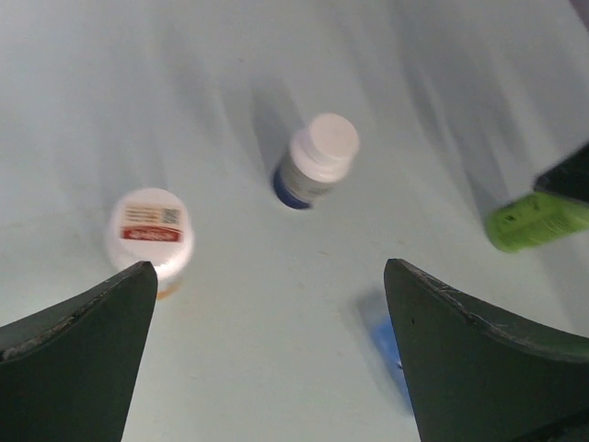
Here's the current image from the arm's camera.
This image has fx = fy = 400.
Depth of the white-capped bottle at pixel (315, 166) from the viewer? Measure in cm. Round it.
29 centimetres
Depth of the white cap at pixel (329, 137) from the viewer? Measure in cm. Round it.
29 centimetres
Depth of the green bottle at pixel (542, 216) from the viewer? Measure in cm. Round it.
35 centimetres
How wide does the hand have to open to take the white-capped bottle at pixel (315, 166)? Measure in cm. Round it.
5 centimetres
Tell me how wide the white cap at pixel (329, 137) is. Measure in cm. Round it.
4 centimetres
